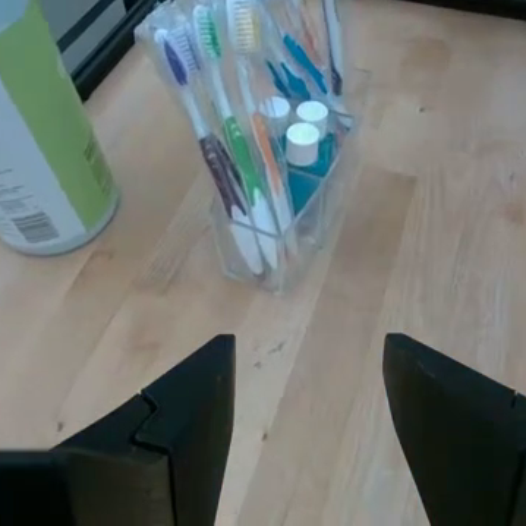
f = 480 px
Prompt: How far must the end effector travel sideways and vertically to aim directly at the toothbrush seen at <173, 41>? (in cm) Return JSON. Count left and up as positive.
Response: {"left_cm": 5.8, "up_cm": 8.2}

Prompt: How far must you still advance to be level with the toothbrush seen at <173, 41>? (in cm) Return JSON.
Response: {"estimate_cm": 18.0}

